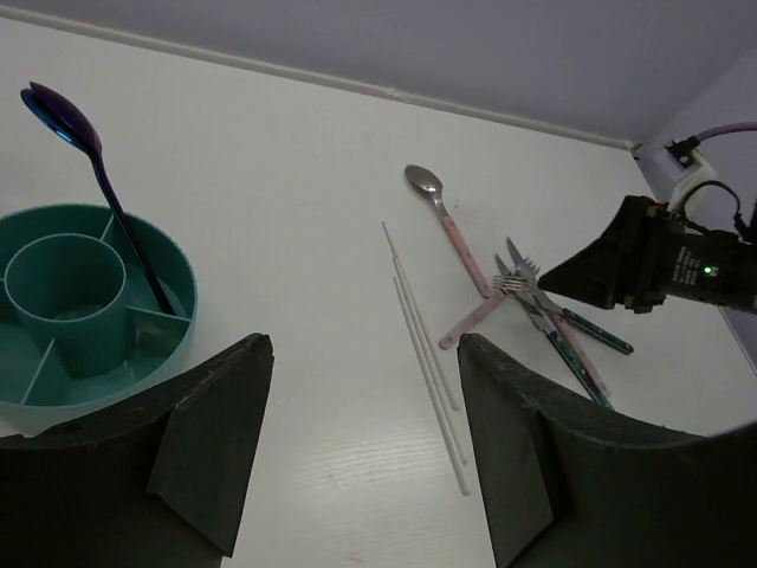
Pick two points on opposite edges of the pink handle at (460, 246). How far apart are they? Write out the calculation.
Physical span ≈ 11.4 cm
Edges: (444, 216), (488, 296)
Apparent span = √((488 - 444)² + (296 - 216)²) = 91 px
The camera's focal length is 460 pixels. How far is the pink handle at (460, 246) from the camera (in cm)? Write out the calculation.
Distance from the camera = focal length · physical span / apparent span = 460 · 11.4 / 91 = 57.6 cm
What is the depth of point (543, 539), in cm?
7.5
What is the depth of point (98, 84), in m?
0.493
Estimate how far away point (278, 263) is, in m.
0.465
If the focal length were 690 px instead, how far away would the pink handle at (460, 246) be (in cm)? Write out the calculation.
Distance from the camera = focal length · physical span / apparent span = 690 · 11.4 / 91 = 86.4 cm
